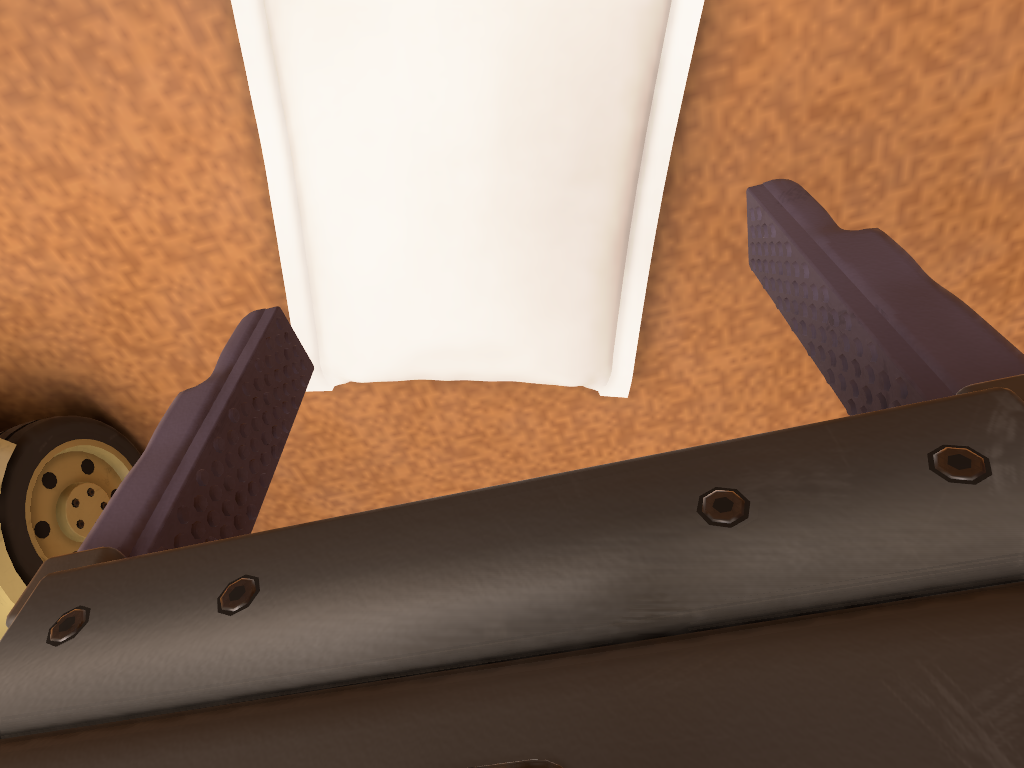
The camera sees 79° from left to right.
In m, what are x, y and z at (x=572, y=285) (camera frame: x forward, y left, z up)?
(0.342, -0.033, 0.054)

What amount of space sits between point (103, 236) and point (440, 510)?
383 millimetres

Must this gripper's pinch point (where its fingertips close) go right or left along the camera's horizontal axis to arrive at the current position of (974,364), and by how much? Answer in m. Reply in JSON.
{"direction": "right", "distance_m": 0.060}

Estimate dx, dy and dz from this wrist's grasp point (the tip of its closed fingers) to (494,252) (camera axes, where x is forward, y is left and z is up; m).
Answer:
(0.168, 0.009, 0.043)

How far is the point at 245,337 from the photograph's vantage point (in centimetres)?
14.2

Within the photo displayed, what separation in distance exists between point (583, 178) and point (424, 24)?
98 millimetres

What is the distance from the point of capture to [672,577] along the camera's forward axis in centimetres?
5.5

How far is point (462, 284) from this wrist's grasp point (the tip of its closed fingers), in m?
0.184

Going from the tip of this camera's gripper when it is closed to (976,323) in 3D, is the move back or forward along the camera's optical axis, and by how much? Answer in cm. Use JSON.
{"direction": "back", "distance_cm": 6.4}

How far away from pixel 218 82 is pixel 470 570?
0.333 meters

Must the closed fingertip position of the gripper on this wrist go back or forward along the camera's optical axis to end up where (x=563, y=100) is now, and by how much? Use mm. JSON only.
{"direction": "forward", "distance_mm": 127}

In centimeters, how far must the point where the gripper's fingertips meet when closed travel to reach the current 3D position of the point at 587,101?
17.0

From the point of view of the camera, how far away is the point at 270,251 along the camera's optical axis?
1.207ft

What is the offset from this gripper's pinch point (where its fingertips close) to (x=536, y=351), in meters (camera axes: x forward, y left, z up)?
(0.215, -0.015, -0.005)

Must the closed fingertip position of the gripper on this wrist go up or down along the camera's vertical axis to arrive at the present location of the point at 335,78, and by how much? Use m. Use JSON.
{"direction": "up", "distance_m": 0.110}

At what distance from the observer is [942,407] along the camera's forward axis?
61mm

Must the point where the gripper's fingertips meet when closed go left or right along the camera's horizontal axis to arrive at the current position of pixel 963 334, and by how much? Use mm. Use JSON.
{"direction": "right", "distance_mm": 62}

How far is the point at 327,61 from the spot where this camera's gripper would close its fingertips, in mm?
184

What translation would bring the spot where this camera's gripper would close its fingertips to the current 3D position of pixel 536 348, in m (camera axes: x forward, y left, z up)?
(0.213, -0.015, -0.003)

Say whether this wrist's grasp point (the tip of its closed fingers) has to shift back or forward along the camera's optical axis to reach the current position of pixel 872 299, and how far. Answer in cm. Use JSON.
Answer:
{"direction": "back", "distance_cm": 5.5}
